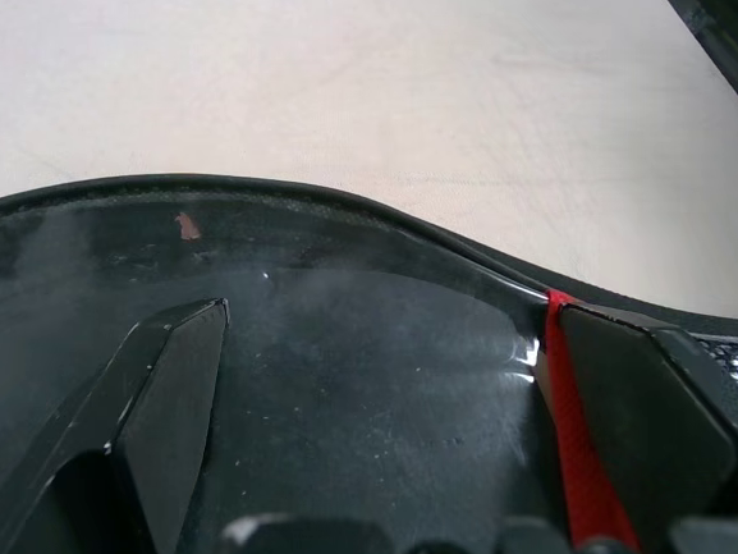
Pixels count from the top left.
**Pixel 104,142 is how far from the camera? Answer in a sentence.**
The depth of pixel 104,142 is 6in.

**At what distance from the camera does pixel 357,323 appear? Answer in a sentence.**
The camera sees pixel 357,323 at a depth of 4in.

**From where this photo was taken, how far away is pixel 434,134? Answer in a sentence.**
Pixel 434,134 appears at a camera distance of 6in.

